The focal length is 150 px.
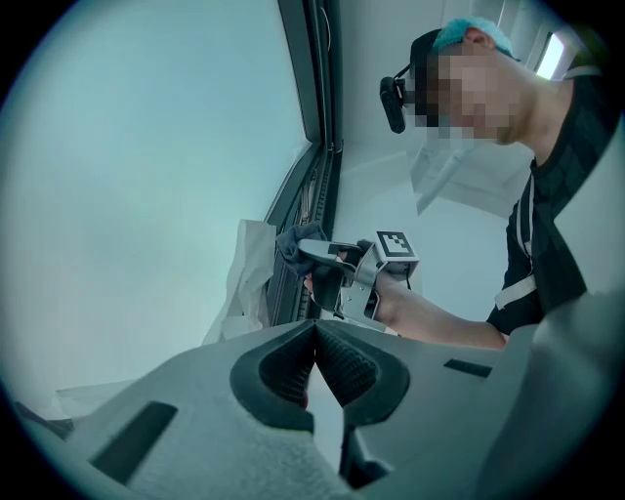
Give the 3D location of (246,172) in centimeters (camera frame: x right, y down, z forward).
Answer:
(-13.8, -15.4, 27.0)

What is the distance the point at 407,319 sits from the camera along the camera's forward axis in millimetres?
179

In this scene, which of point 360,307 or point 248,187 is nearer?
point 360,307

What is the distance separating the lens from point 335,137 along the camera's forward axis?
419 mm

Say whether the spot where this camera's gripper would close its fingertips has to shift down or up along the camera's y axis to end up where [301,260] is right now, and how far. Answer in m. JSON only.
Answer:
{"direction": "up", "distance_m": 0.031}

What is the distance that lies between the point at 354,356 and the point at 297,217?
14.48 inches

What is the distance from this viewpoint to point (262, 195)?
0.341 meters

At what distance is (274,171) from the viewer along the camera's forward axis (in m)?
0.361

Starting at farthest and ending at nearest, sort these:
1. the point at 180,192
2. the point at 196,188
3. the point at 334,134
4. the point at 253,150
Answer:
the point at 334,134 → the point at 253,150 → the point at 196,188 → the point at 180,192

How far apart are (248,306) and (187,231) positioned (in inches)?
7.44

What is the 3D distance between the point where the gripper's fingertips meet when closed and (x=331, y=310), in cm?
13.2

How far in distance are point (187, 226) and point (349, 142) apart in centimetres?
64.7

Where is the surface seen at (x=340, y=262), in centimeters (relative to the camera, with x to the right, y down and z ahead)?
(4.0, 2.2, 21.3)

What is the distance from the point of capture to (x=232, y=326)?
26.5 cm

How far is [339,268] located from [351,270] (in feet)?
0.066

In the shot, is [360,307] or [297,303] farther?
[297,303]

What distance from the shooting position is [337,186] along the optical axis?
1.483 feet

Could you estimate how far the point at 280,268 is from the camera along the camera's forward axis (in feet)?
1.188

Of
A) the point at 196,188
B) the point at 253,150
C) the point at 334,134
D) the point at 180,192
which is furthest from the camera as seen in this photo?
the point at 334,134

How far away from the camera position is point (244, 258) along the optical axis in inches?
11.56

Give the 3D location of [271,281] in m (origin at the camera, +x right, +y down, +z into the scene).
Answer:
(-0.102, 0.085, 0.350)

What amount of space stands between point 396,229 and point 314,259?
11.76 inches

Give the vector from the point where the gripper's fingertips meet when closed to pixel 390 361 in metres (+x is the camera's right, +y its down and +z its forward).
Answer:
(0.027, -0.001, -0.057)

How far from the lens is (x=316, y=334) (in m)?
0.096

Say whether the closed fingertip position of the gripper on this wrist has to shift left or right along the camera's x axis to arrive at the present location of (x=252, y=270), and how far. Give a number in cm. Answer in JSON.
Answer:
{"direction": "left", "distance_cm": 13.3}

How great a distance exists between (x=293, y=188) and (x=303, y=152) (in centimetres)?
15.8
